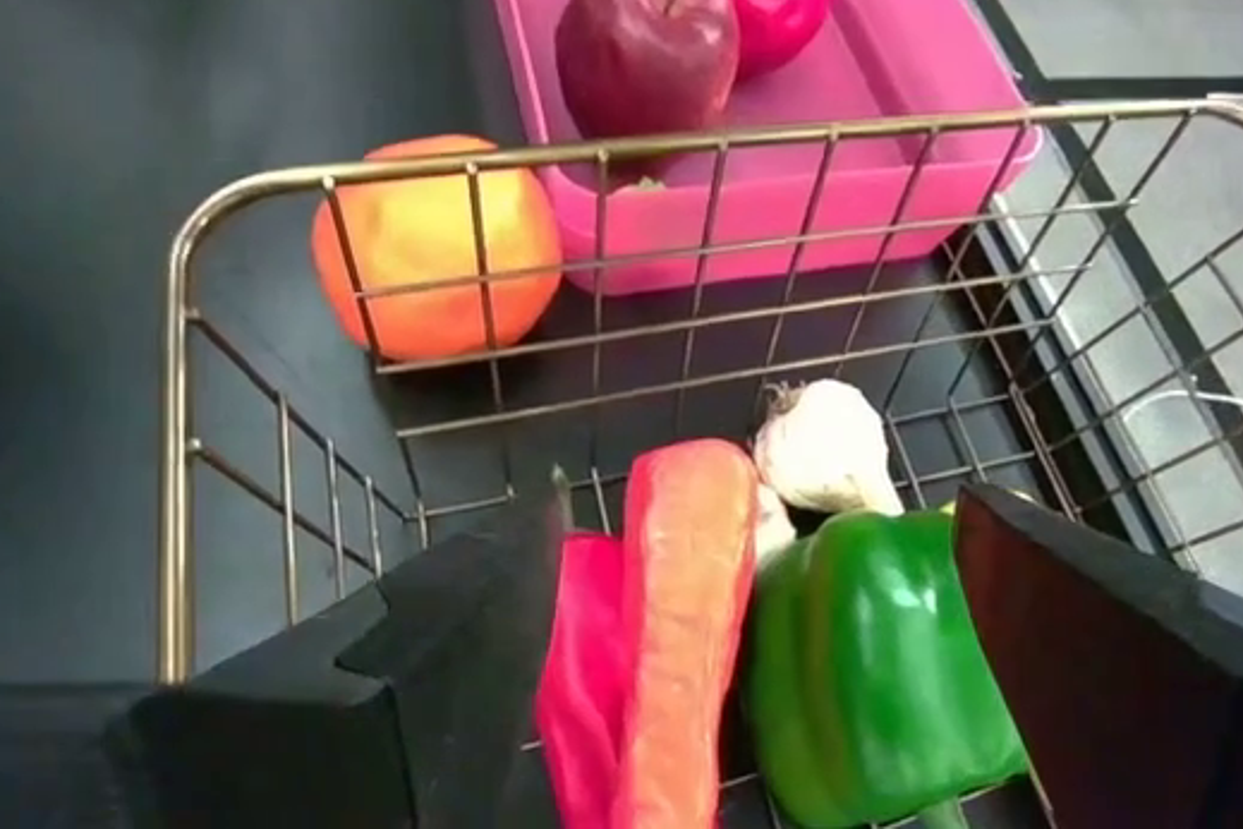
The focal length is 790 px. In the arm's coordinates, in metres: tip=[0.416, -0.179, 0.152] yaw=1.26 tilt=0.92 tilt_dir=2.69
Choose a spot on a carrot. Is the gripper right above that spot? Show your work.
Carrot: at (681, 638)
Where the gripper would land: (675, 667)
Error right in the picture ≈ 0.001 m
Error up in the picture ≈ 0.007 m
Picture right, in the arm's axes = (cos(yaw), sin(yaw)) = (cos(1.26), sin(1.26)) = (0.306, 0.952)
Picture up, in the arm's axes = (-sin(yaw), cos(yaw)) = (-0.952, 0.306)
Move = error right * picture right + error up * picture up = 0.001 * (0.306, 0.952) + 0.007 * (-0.952, 0.306) = (-0.006, 0.003) m
New position = tip + move = (0.416, -0.179) + (-0.006, 0.003) = (0.410, -0.176) m
Distance to move = sqrt((-0.006)^2 + 0.003^2) = 0.007 m
Lined up (within 0.02 m)? 0.007 < 0.02, so yes
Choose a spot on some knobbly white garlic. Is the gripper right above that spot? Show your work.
Knobbly white garlic: at (825, 446)
Where the gripper would land: (675, 667)
Error right in the picture ≈ 0.049 m
Error up in the picture ≈ 0.071 m
Picture right, in the arm's axes = (cos(yaw), sin(yaw)) = (cos(1.26), sin(1.26)) = (0.306, 0.952)
Picture up, in the arm's axes = (-sin(yaw), cos(yaw)) = (-0.952, 0.306)
Move = error right * picture right + error up * picture up = 0.049 * (0.306, 0.952) + 0.071 * (-0.952, 0.306) = (-0.053, 0.068) m
New position = tip + move = (0.416, -0.179) + (-0.053, 0.068) = (0.363, -0.111) m
Distance to move = sqrt((-0.053)^2 + 0.068^2) = 0.086 m
Lined up (within 0.02 m)? 0.086 >= 0.02, so no
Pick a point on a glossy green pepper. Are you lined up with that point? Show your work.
Glossy green pepper: at (865, 662)
Where the gripper would land: (675, 667)
Error right in the picture ≈ 0.044 m
Error up in the picture ≈ 0.000 m
Picture right, in the arm's axes = (cos(yaw), sin(yaw)) = (cos(1.26), sin(1.26)) = (0.306, 0.952)
Picture up, in the arm's axes = (-sin(yaw), cos(yaw)) = (-0.952, 0.306)
Move = error right * picture right + error up * picture up = 0.044 * (0.306, 0.952) + 0.000 * (-0.952, 0.306) = (0.013, 0.042) m
New position = tip + move = (0.416, -0.179) + (0.013, 0.042) = (0.429, -0.137) m
Distance to move = sqrt(0.013^2 + 0.042^2) = 0.044 m
Lined up (within 0.02 m)? 0.044 >= 0.02, so no
